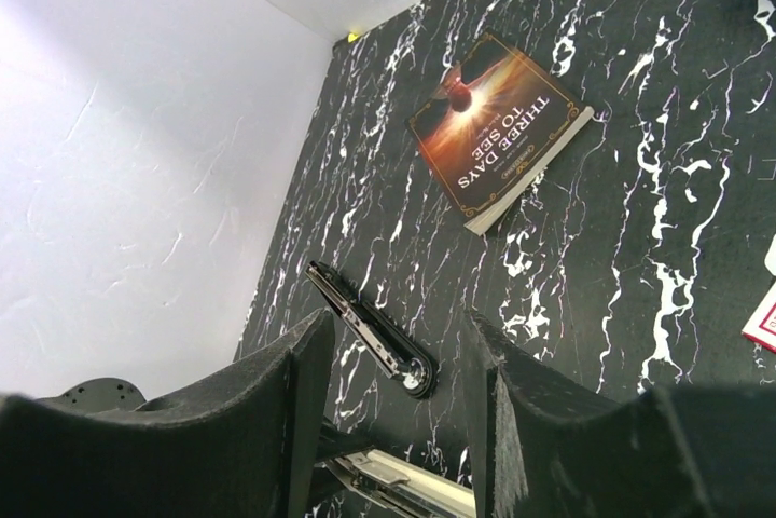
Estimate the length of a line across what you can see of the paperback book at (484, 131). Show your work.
Physical span ≈ 14.2 cm
Edges: (439, 181), (542, 69)
Span in the image = sqrt((542 - 439)^2 + (181 - 69)^2) = 152 px
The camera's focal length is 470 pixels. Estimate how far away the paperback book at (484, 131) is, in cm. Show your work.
Distance from the camera = focal length * physical span / span in the image = 470 * 14.2 / 152 = 43.9 cm
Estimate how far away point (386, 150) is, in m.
0.625
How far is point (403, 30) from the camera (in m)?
0.696
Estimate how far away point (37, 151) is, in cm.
66.4
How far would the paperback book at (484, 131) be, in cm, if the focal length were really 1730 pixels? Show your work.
Distance from the camera = focal length * physical span / span in the image = 1730 * 14.2 / 152 = 161.6 cm
